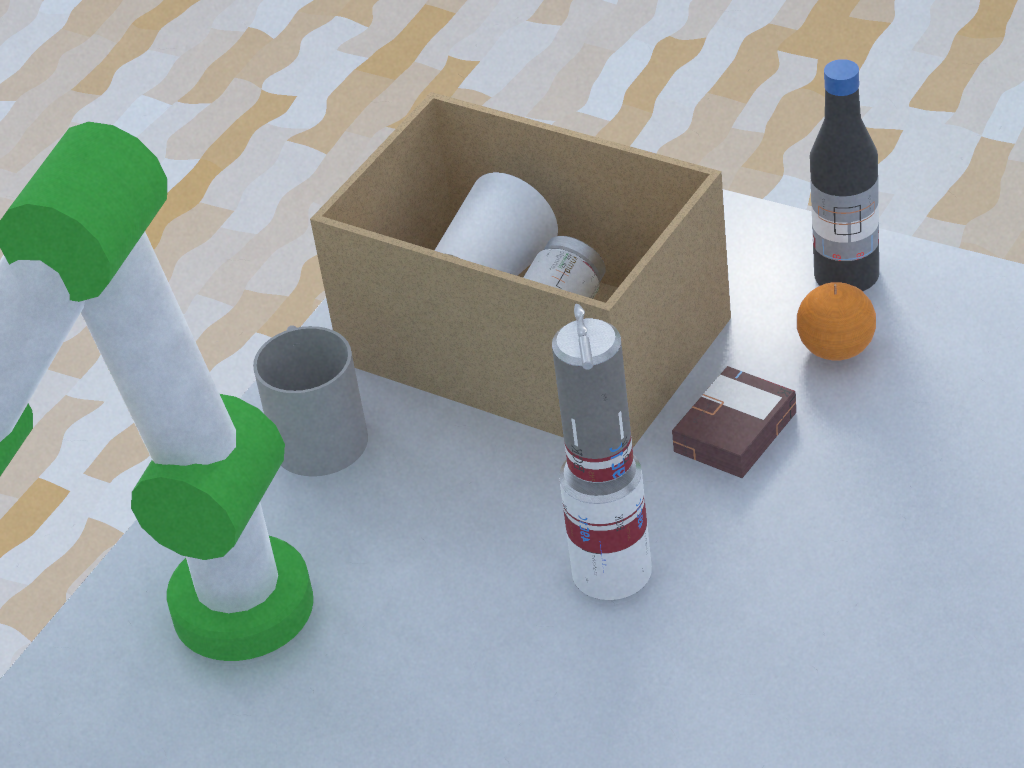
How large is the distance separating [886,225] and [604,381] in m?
1.657

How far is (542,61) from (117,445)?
960 millimetres

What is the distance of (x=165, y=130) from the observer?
12.781ft

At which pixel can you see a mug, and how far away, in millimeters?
(312, 399), 2203 millimeters

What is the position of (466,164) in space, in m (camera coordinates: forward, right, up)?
(2.403, -0.042, 0.204)

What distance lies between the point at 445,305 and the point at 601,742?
16.98 inches

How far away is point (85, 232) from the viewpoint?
182.8 cm

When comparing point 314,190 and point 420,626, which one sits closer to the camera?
point 420,626

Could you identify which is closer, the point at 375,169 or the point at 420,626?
the point at 420,626

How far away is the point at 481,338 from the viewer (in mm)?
2238

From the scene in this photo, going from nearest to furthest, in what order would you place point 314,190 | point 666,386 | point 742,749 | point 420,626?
point 742,749 < point 420,626 < point 666,386 < point 314,190

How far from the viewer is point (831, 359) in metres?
2.283

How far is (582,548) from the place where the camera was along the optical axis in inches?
81.94

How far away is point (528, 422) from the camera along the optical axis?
2279mm

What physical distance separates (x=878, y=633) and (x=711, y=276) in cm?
39.0

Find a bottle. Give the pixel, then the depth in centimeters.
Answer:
(844, 186), 228.0 centimeters

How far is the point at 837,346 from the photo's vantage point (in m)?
2.264

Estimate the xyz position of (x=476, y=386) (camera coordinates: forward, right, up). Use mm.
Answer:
(2285, -31, -2)

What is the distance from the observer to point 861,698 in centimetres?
201.5
